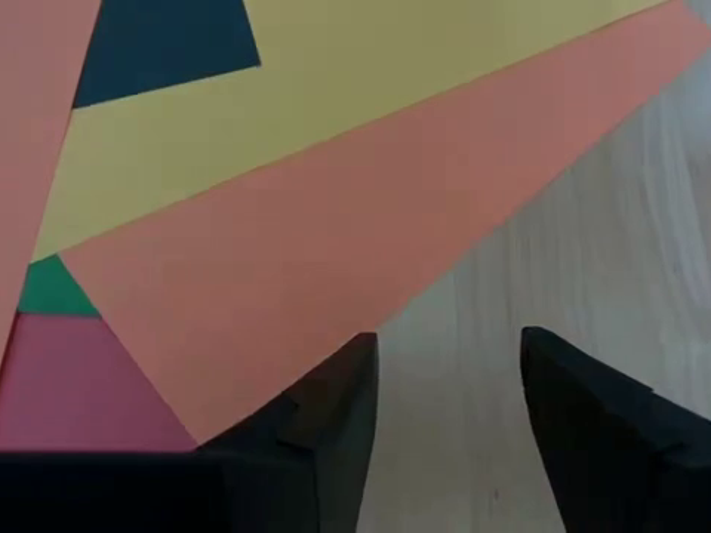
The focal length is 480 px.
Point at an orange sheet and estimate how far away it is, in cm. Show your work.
Pixel: (236, 283)
Opposite edges: (128, 349), (625, 115)
Apparent span = √((625 - 128)² + (349 - 115)²) = 549 px
True span ≈ 18.2 cm
Depth = focal length × true span / apparent span = 480 × 18.2 / 549 = 15.9 cm
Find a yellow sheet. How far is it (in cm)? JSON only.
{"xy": [360, 57], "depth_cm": 16.9}
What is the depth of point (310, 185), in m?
0.15
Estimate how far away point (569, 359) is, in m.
0.09
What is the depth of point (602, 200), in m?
0.16
